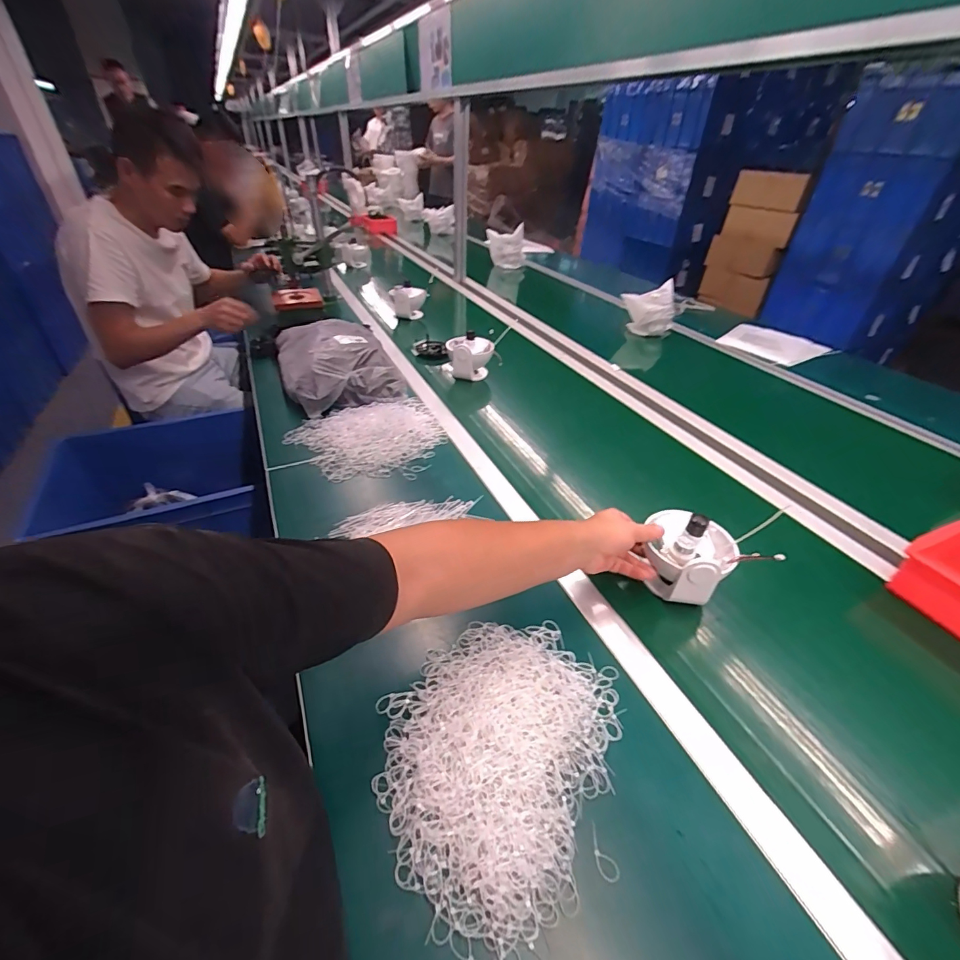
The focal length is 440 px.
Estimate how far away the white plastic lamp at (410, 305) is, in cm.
152.8
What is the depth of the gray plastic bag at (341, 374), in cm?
107.0
